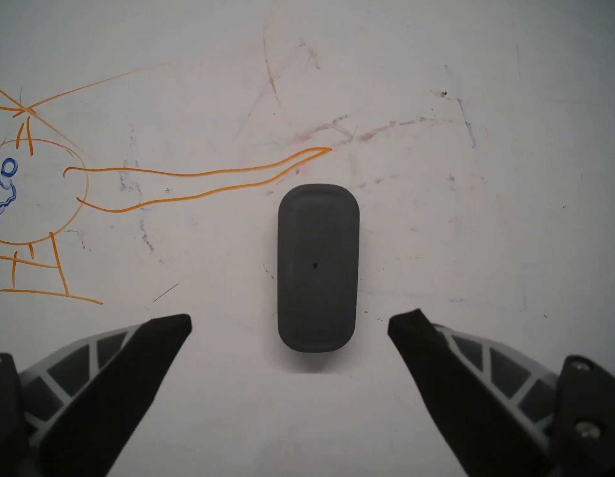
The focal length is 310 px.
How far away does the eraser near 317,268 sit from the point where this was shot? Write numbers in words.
twenty-two centimetres

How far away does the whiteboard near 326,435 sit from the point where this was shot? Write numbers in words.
twenty-seven centimetres

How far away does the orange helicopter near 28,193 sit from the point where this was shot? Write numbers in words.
twenty-two centimetres

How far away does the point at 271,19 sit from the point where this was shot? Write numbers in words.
twenty-two centimetres

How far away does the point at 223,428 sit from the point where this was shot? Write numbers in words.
twenty-five centimetres

